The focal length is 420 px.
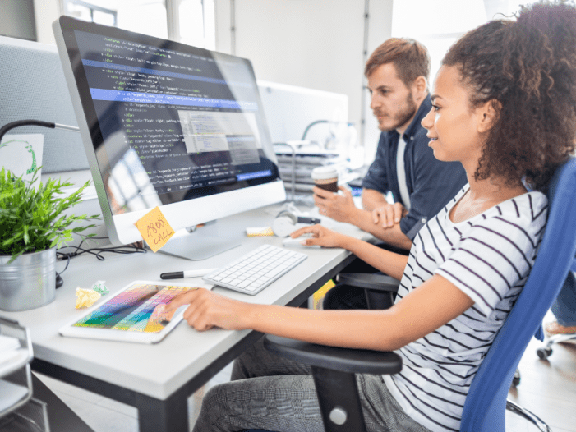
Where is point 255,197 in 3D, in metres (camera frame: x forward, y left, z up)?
(1.25, 0.10, 0.06)

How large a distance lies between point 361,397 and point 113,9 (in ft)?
14.3

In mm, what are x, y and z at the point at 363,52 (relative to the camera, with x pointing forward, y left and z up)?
(3434, -622, 1342)

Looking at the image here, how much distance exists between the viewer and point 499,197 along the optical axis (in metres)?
0.75

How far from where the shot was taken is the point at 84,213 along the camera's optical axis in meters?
1.16

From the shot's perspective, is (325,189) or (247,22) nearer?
(325,189)

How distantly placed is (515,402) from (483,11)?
2738mm

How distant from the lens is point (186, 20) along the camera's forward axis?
13.5 ft

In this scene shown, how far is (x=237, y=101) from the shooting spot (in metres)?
1.26

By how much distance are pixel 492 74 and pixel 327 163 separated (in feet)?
3.59

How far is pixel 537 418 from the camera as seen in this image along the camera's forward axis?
4.52 ft

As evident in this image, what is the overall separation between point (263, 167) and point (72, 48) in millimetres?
637

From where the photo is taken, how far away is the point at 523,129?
2.22 feet

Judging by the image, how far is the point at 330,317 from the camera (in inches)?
26.5

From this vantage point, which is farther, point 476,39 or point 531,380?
point 531,380

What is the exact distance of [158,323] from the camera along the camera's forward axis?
2.11 ft

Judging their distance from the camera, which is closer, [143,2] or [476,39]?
[476,39]

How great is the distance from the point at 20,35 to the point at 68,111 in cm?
211

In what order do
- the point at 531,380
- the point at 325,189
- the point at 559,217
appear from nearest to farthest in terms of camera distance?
the point at 559,217 < the point at 325,189 < the point at 531,380

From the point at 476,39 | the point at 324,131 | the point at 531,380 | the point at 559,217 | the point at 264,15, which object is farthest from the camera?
the point at 264,15

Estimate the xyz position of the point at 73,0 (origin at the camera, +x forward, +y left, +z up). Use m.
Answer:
(3.06, 1.56, 1.57)

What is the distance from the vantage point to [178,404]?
52cm
